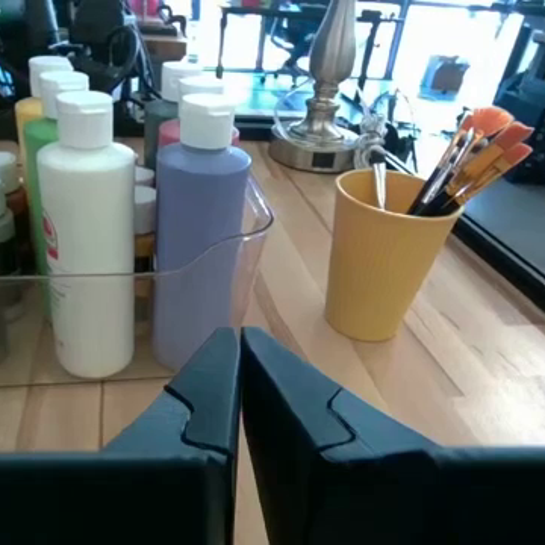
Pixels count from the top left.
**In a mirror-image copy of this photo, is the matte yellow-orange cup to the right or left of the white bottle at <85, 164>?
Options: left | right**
left

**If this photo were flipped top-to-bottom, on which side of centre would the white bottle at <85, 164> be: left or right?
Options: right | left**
left

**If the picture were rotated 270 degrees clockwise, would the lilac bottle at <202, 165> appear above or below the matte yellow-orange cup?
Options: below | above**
below

